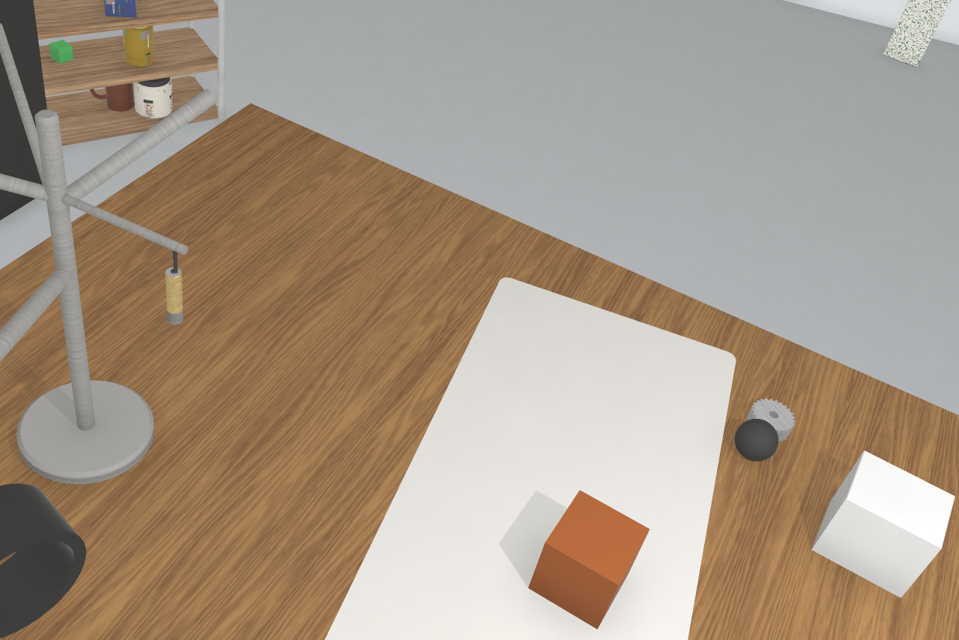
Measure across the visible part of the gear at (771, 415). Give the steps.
Physical size ≈ 4.2 cm
Edges: (754, 404), (791, 429)
Size in pixels = √((791 − 754)² + (429 − 404)²) = 45 px
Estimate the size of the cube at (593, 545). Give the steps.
Physical size ≈ 8.8 cm
Edges: (559, 606), (614, 509)
Size in pixels = √((614 − 559)² + (606 − 509)²) = 112 px
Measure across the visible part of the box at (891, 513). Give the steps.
Physical size ≈ 9.7 cm
Edges: (858, 575), (912, 475)
Size in pixels = √((912 − 858)² + (575 − 475)²) = 114 px
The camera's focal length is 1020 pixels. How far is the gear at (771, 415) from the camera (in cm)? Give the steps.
Distance from the camera = focal length × physical size ÷ size in pixels = 1020 × 4.2 ÷ 45 = 95.2 cm
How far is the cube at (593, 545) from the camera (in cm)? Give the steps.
Distance from the camera = focal length × physical size ÷ size in pixels = 1020 × 8.8 ÷ 112 = 80.1 cm
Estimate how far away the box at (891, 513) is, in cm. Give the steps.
Distance from the camera = focal length × physical size ÷ size in pixels = 1020 × 9.7 ÷ 114 = 86.8 cm
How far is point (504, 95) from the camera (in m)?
2.933
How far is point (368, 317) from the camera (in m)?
1.013
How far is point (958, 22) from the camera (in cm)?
373.4
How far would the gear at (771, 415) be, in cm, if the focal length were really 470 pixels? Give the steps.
Distance from the camera = focal length × physical size ÷ size in pixels = 470 × 4.2 ÷ 45 = 43.9 cm
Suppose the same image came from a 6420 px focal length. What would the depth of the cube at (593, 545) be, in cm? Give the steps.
Distance from the camera = focal length × physical size ÷ size in pixels = 6420 × 8.8 ÷ 112 = 504.4 cm
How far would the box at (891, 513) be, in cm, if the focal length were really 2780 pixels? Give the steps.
Distance from the camera = focal length × physical size ÷ size in pixels = 2780 × 9.7 ÷ 114 = 236.5 cm
